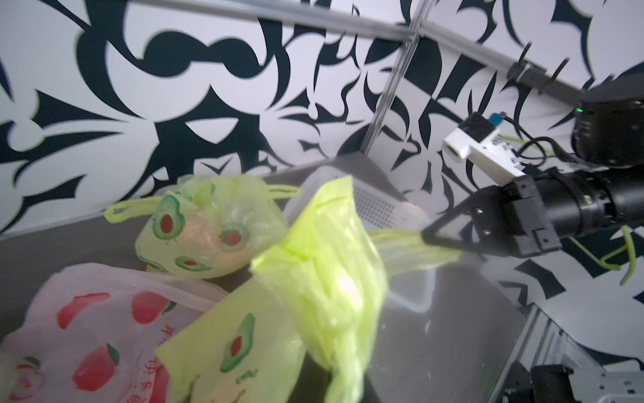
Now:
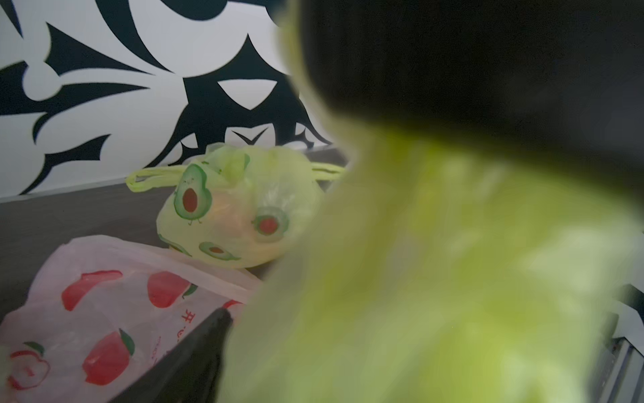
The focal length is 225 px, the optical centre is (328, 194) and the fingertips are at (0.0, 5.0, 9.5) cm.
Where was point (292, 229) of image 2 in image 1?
[252, 239]
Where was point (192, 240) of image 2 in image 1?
[168, 258]
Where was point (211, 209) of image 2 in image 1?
[184, 229]
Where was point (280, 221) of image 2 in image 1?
[242, 234]
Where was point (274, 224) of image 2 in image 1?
[237, 236]
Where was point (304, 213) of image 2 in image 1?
[262, 225]
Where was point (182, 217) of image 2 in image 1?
[160, 238]
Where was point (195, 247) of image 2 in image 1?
[172, 262]
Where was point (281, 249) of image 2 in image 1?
[244, 256]
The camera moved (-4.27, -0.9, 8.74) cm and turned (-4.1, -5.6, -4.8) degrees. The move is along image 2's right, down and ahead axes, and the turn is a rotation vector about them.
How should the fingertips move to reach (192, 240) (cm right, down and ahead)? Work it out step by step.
In image 1: (168, 258)
Lens distortion: small, but non-square pixels can throw off triangulation
Depth ≈ 27.3 cm
Right of the camera ≈ -16.5 cm
Down from the camera ≈ 5.3 cm
Offset = (right, down, depth) − fingertips = (-16.5, 5.3, 27.3) − (0.0, 5.0, 9.5) = (-16.5, 0.3, 17.8) cm
Between the fingers? no
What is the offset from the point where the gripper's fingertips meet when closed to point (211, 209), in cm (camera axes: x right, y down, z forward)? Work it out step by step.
In image 1: (184, 229)
Lens distortion: small
With the camera's turn undone = (184, 229) rotated by (4.1, 5.6, 4.8) degrees = (212, 201)
Parallax in y = 201 − 209 = -8 px, too small to triangulate
Depth ≈ 26.6 cm
Right of the camera = (x − centre x) × depth ÷ focal length = (211 − 328) × 26.6 ÷ 225 = -13.8 cm
Down from the camera = (y − centre y) × depth ÷ focal length = (209 − 194) × 26.6 ÷ 225 = 1.8 cm
Offset = (right, down, depth) − fingertips = (-13.8, 1.8, 26.6) − (0.0, 5.0, 9.5) = (-13.8, -3.2, 17.1) cm
Between the fingers? no
